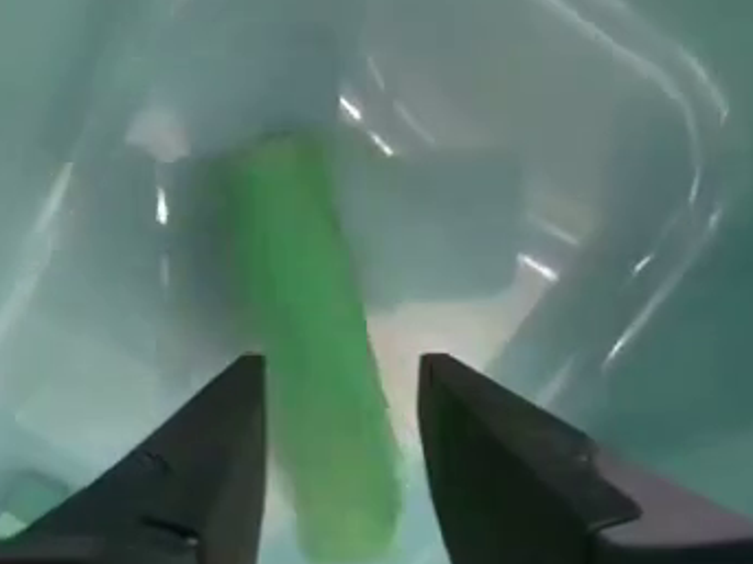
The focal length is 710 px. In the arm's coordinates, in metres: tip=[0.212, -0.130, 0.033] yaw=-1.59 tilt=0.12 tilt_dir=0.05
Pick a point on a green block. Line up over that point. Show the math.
Green block: pixel (308, 376)
Spot straight below the gripper: (348, 329)
Error right in the image ≈ -0.008 m
Error up in the image ≈ -0.009 m
Image right, in the arm's axes = (cos(yaw), sin(yaw)) = (cos(-1.59), sin(-1.59)) = (-0.019, -1.000)
Image up, in the arm's axes = (-sin(yaw), cos(yaw)) = (1.000, -0.019)
Move = error right * image right + error up * image up = -0.008 * (-0.019, -1.000) + (-0.009) * (1.000, -0.019) = (-0.009, 0.008) m
Target = tip + move = (0.212, -0.130) + (-0.009, 0.008) = (0.203, -0.122) m
Length of the move = sqrt((-0.009)^2 + 0.008^2) = 0.012 m
Lined up before the move (within 0.02 m)? 0.012 < 0.02, so yes
